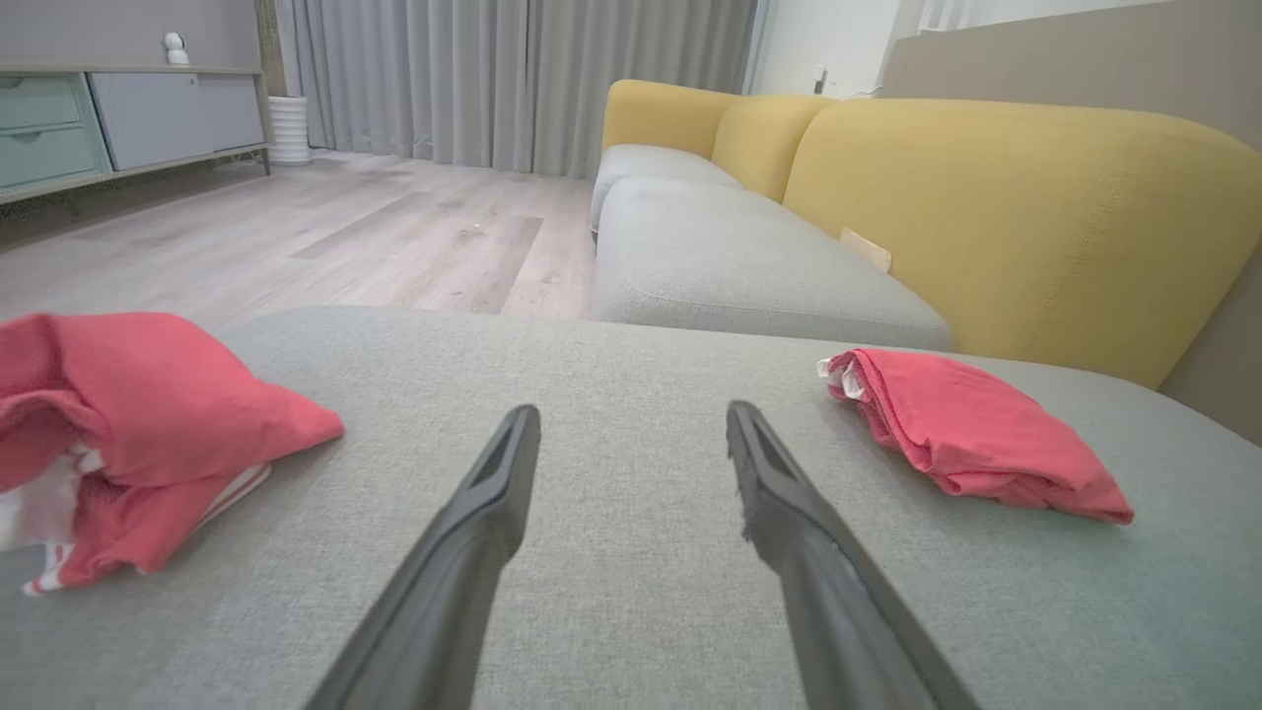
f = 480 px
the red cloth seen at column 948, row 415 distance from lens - 30.0 centimetres
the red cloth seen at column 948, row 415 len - 19.6 centimetres
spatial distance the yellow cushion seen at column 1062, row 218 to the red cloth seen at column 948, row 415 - 58.0 centimetres
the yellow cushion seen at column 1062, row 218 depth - 64.4 centimetres
